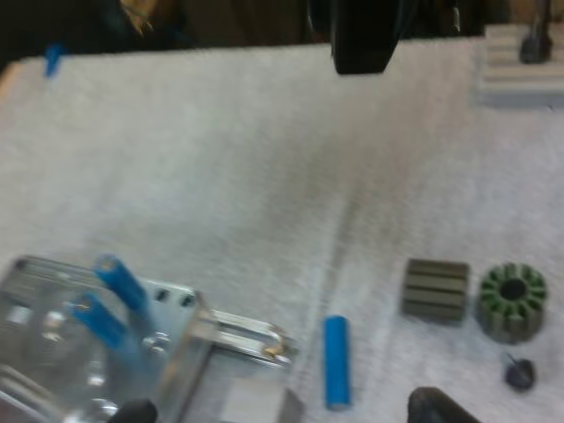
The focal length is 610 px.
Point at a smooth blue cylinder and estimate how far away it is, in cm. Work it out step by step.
Pixel: (336, 325)
Edge pixels: (335, 316), (339, 410)
Apparent size = sqrt((339 - 335)^2 + (410 - 316)^2) = 94 px
Real size ≈ 6.6 cm
Distance = focal length * real size / apparent size = 610 * 6.6 / 94 = 42.8 cm
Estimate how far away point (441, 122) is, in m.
0.530
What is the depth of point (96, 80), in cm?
72.7
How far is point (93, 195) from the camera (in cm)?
61.0
